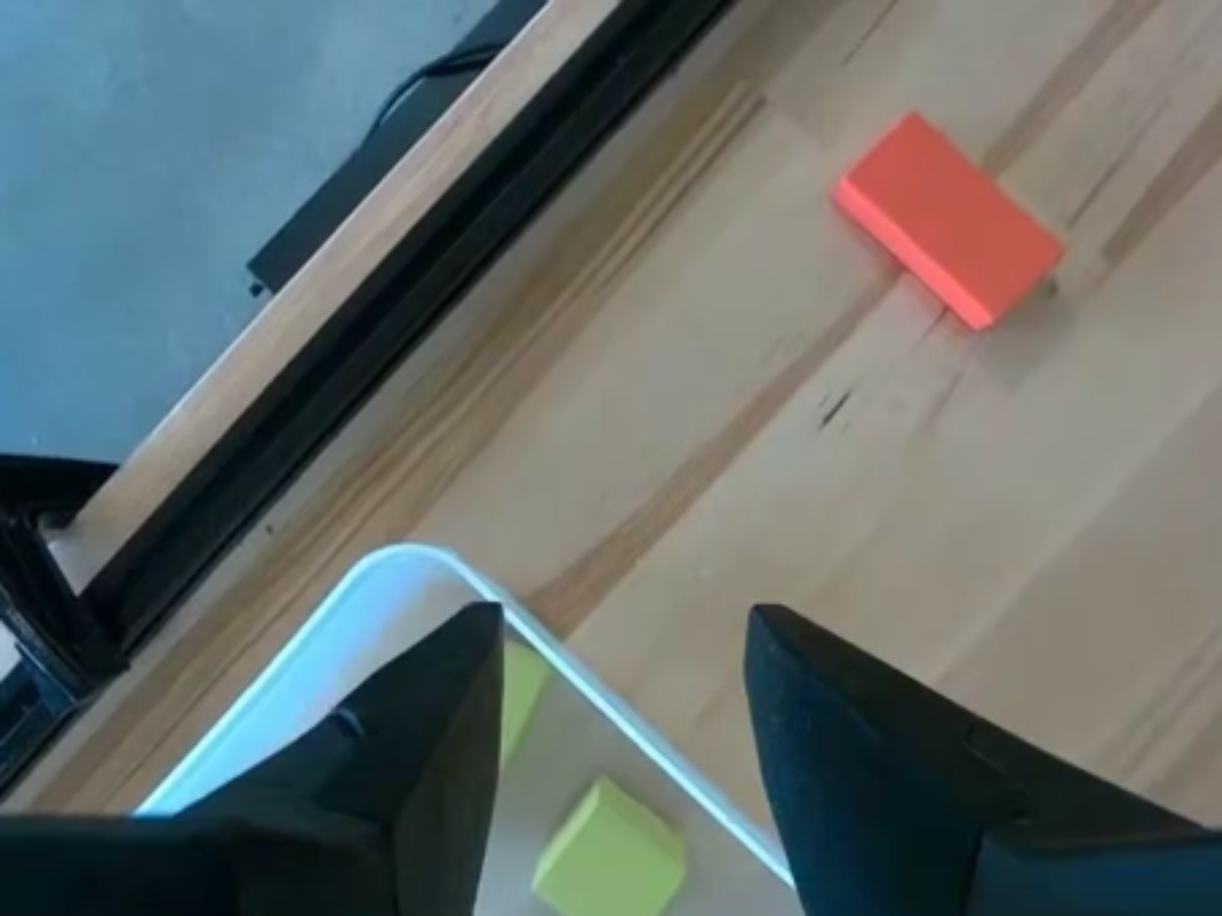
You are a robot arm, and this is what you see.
Input: Teleop here, how wide is the orange cube so I can set the jaws?
Options: 0.048 metres | 0.033 metres | 0.016 metres | 0.023 metres
Output: 0.033 metres
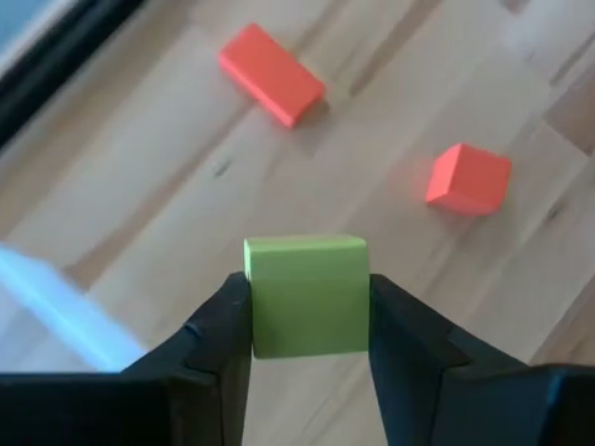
Input: Teleop here, how wide is the orange block at (259, 63) so I can set the jaws?
Options: 0.019 metres | 0.032 metres
Output: 0.032 metres
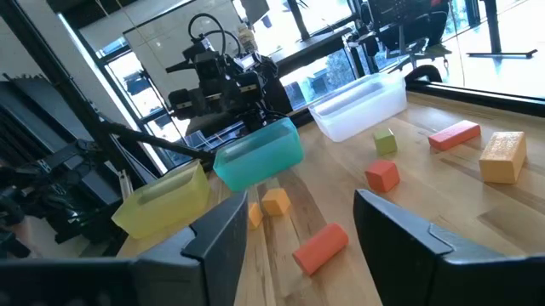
Input: Teleop here, how wide is the teal tray so I can set the jaws?
Options: 0.120 metres | 0.176 metres
Output: 0.176 metres
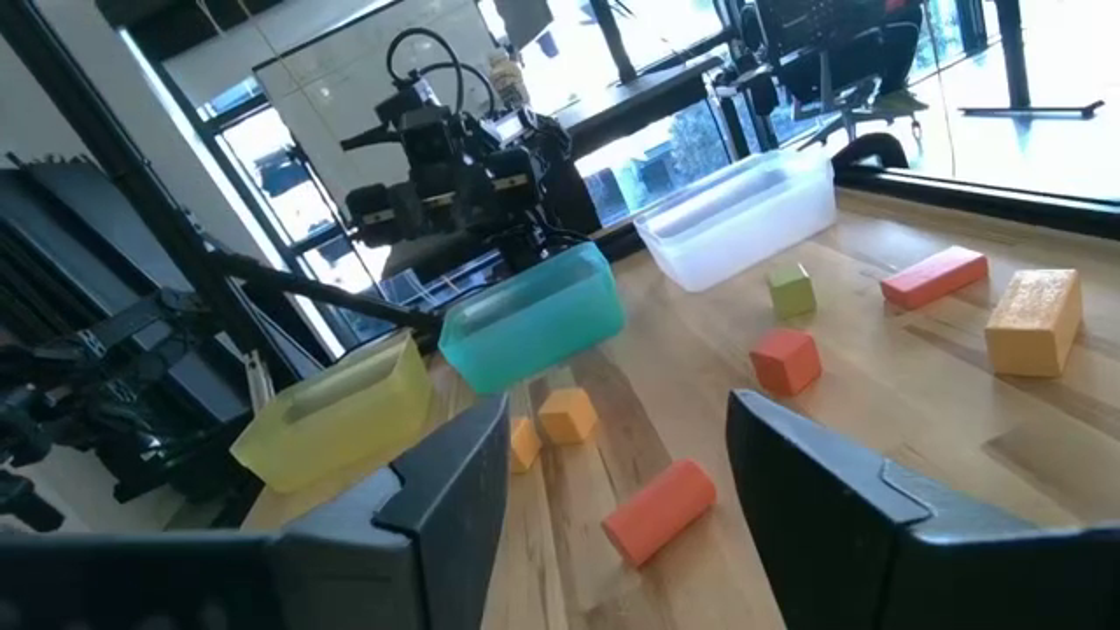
Input: Teleop here, how wide is the cube at (1036, 315) so I can set the jaws?
Options: 0.029 metres | 0.050 metres
Output: 0.050 metres
